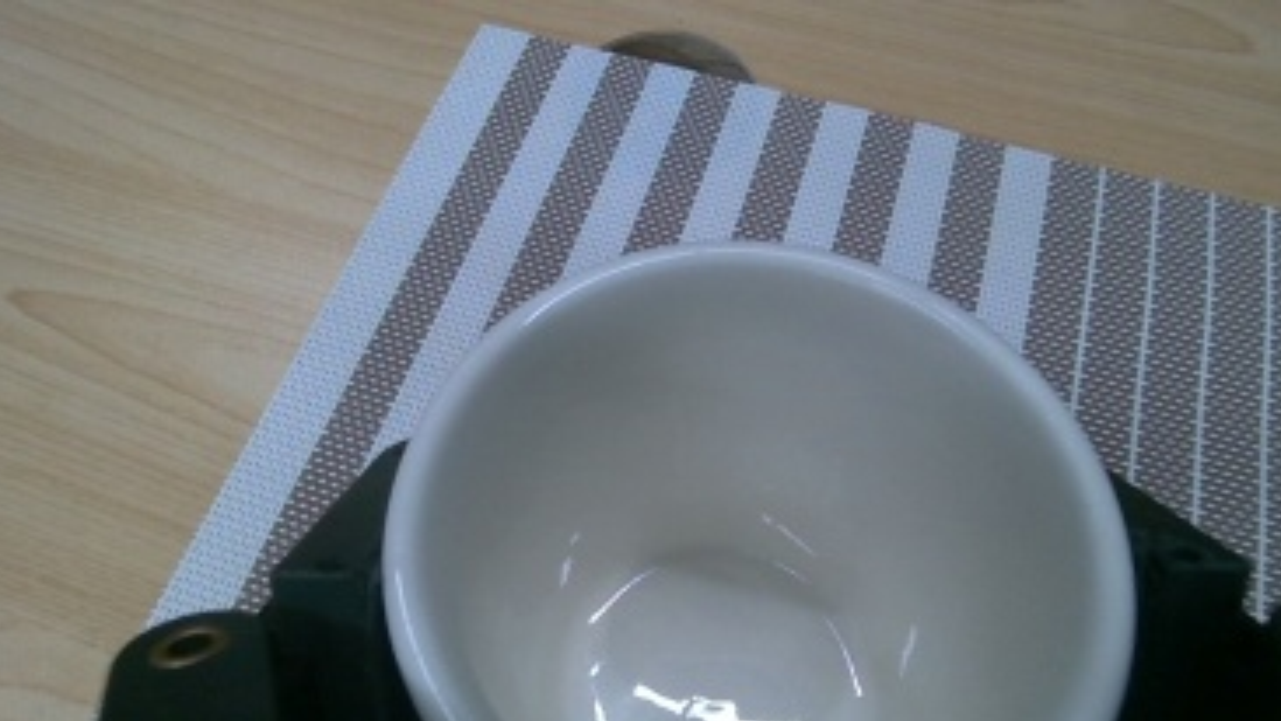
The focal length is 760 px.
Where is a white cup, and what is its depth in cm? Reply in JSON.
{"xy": [757, 568], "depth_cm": 11.0}
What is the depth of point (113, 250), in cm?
17.7
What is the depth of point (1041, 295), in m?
0.170
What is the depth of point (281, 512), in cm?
15.2
